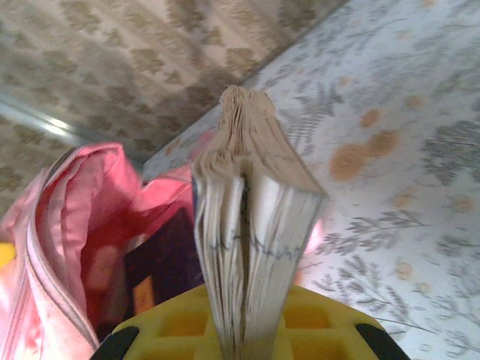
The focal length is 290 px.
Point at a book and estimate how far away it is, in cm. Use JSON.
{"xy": [259, 200], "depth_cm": 5.7}
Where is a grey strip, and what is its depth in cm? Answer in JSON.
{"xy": [13, 110], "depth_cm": 72.9}
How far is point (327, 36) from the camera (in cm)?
44.2
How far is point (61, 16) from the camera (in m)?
0.533
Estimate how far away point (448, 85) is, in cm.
27.2
